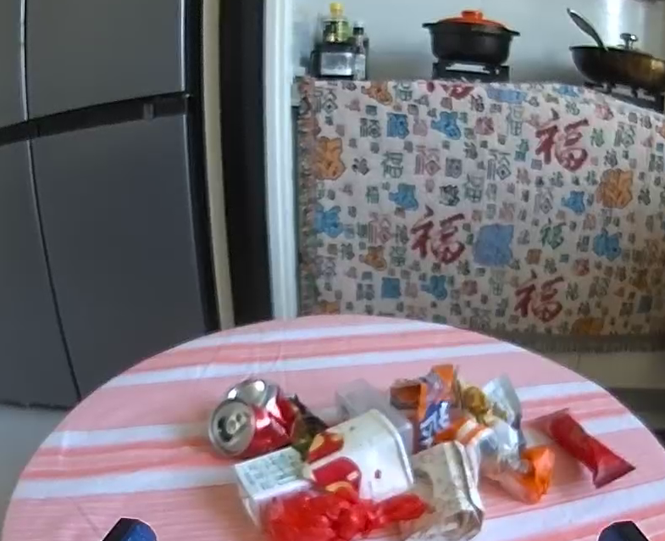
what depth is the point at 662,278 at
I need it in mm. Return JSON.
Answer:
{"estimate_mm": 1076}
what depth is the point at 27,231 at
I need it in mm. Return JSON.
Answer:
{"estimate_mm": 1190}
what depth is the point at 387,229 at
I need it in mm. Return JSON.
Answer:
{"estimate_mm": 1131}
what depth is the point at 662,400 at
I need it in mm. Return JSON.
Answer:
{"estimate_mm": 1201}
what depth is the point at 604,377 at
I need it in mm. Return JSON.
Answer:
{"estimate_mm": 1203}
